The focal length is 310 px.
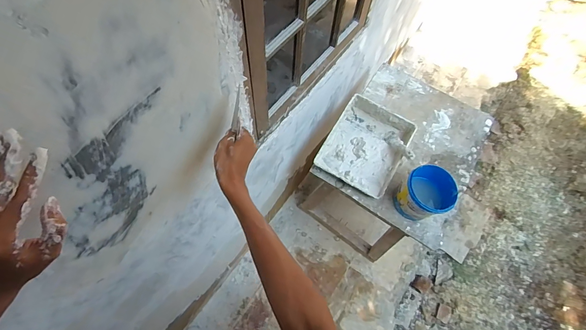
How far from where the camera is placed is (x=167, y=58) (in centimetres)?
42.6

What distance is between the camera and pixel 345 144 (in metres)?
1.202

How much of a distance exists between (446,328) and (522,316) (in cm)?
44.8

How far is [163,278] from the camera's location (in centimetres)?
85.2

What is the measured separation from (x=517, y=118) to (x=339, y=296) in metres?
1.964

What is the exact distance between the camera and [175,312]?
1134 mm

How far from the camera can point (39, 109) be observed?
1.053ft

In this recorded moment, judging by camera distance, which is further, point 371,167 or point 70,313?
point 371,167

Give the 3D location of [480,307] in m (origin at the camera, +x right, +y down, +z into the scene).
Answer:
(1.006, 0.763, 1.652)

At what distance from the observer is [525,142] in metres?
2.208

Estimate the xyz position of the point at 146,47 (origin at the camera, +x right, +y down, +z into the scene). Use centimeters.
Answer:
(-18.5, -14.8, 38.9)

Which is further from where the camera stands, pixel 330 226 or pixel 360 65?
pixel 330 226

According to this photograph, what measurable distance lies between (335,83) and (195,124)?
762mm

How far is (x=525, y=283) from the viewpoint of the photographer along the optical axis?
1764 millimetres

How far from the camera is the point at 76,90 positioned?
1.125 ft

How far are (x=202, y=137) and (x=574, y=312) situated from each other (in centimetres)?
221.7

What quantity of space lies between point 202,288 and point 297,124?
2.508 feet

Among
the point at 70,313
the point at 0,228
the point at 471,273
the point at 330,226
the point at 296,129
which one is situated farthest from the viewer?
the point at 471,273

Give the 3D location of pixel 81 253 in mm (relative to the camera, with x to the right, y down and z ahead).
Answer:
(-347, 146, 506)

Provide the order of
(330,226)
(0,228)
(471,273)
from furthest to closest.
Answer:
1. (471,273)
2. (330,226)
3. (0,228)

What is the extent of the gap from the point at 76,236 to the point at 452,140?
132.9cm

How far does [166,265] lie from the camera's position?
822 mm

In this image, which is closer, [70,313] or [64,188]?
[64,188]
